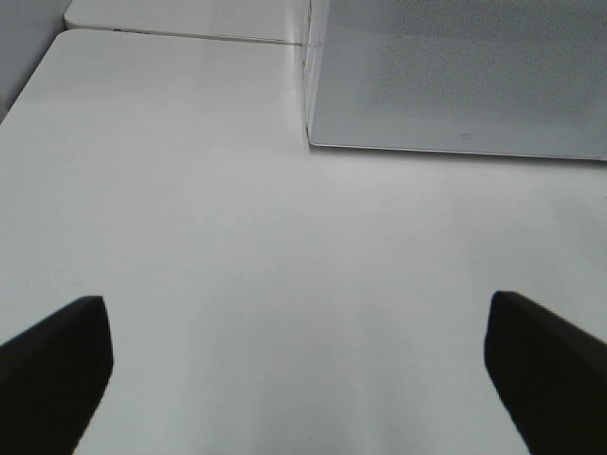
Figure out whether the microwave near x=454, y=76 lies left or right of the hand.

right

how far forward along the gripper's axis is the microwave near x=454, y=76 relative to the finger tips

roughly 38.7cm

